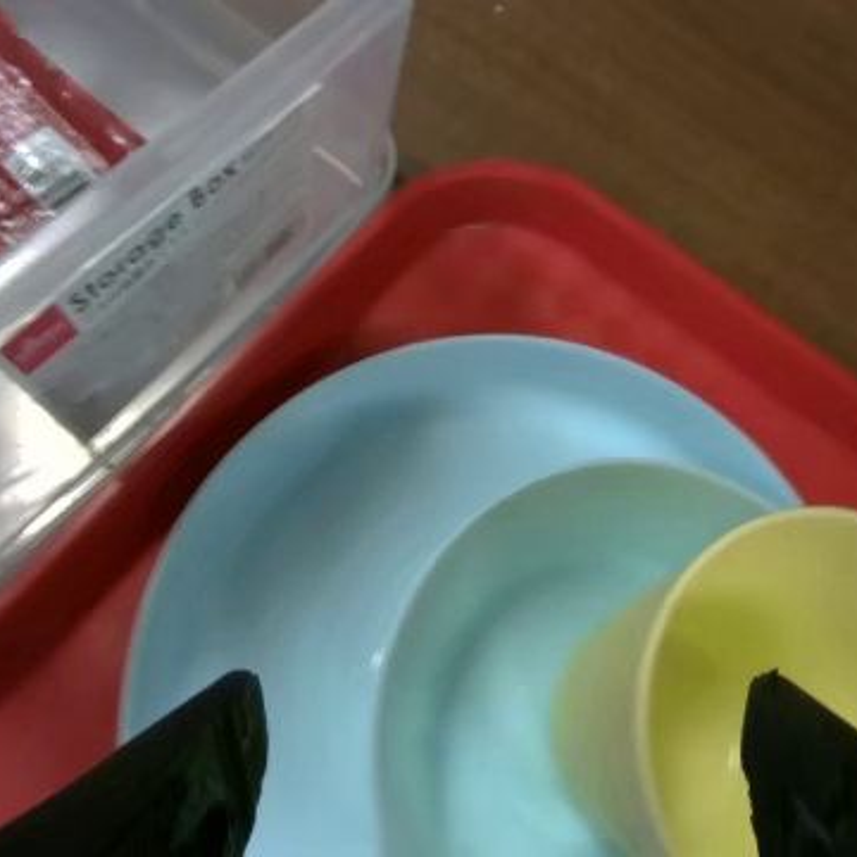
the depth at the plate at (277, 593)? A rough figure will do.
Answer: 0.20 metres.
In this image, how far are the gripper's fingertips from the blue bowl at (491, 643)? A rough figure will do.
Answer: 0.11 metres.
how much do we shift the wrist sideways to center the fingers on the plate at (277, 593)
A rough figure will do.
Answer: 0.06 metres left.
